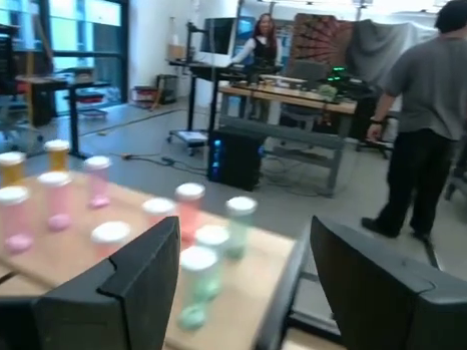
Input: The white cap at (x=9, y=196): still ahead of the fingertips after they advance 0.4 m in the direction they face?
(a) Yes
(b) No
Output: (b) No
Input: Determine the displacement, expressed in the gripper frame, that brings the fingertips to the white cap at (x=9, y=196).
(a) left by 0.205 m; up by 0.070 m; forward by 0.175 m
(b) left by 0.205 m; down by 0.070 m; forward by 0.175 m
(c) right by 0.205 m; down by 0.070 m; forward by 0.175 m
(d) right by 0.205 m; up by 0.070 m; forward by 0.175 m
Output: (b) left by 0.205 m; down by 0.070 m; forward by 0.175 m
